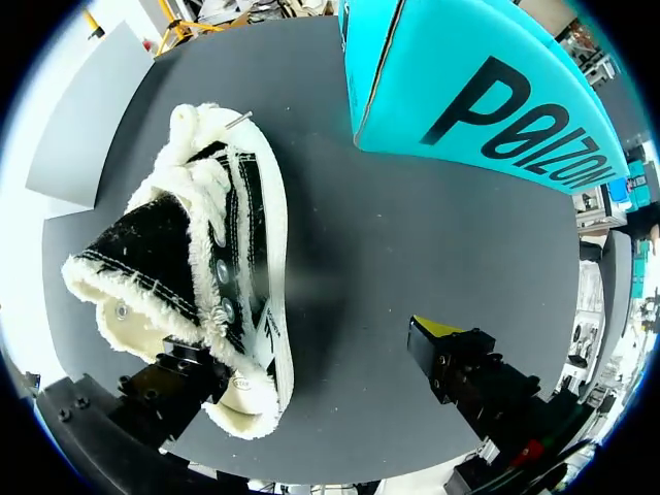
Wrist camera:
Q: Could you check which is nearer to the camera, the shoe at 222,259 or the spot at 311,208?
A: The closer one is the shoe at 222,259.
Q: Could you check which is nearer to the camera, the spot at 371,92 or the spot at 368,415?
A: The closer one is the spot at 371,92.
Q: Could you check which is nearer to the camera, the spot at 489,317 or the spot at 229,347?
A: The closer one is the spot at 229,347.
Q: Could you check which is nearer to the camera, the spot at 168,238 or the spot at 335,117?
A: The closer one is the spot at 168,238.
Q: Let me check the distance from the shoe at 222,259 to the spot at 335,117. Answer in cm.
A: About 16cm.
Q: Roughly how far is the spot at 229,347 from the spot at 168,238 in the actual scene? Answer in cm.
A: About 5cm.
